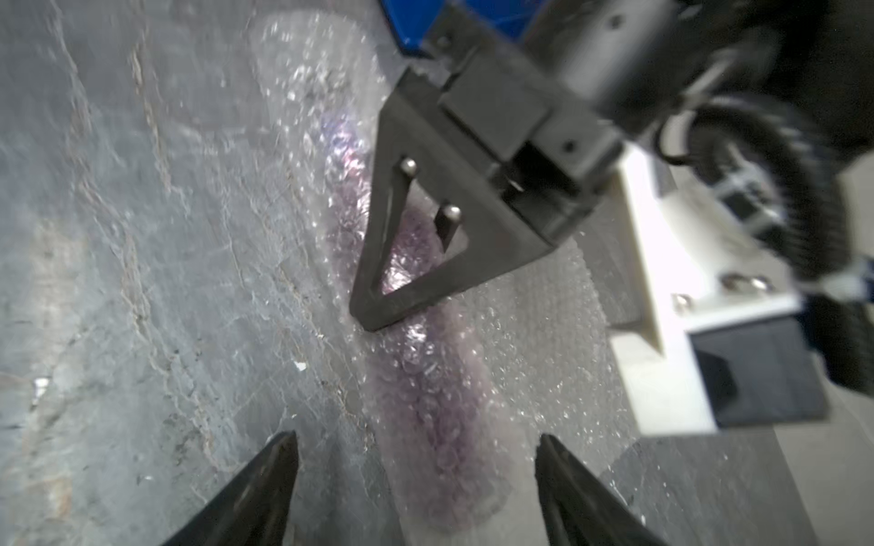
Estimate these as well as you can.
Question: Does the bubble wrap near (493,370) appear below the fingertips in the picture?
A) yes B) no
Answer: B)

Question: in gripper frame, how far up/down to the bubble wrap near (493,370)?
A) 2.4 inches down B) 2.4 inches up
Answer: A)

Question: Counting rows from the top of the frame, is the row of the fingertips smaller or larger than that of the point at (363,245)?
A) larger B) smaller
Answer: A)

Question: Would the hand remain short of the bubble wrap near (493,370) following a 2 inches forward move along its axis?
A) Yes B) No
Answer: A)

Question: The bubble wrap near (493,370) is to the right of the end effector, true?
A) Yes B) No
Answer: A)

